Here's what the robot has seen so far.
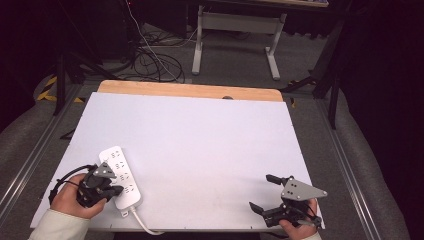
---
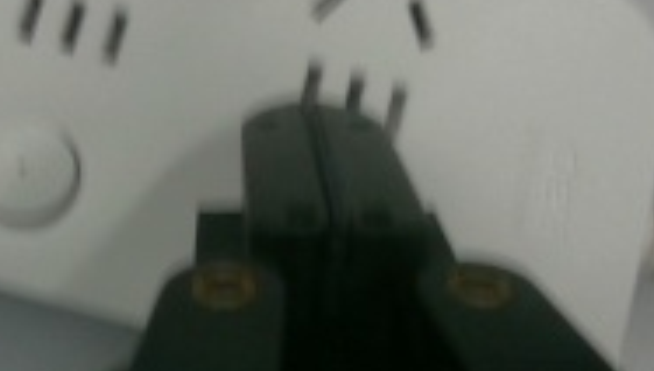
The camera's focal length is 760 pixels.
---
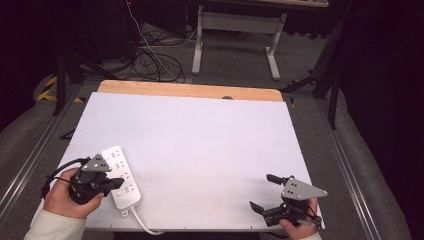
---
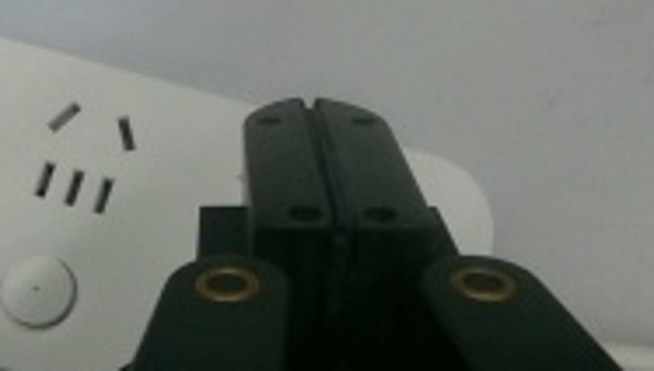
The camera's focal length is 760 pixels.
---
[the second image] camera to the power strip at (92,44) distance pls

11.0 cm.

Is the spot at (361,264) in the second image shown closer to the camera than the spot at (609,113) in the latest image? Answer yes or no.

Yes.

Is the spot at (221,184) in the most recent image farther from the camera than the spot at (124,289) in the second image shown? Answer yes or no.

Yes.

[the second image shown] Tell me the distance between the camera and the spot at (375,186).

8.8 cm.

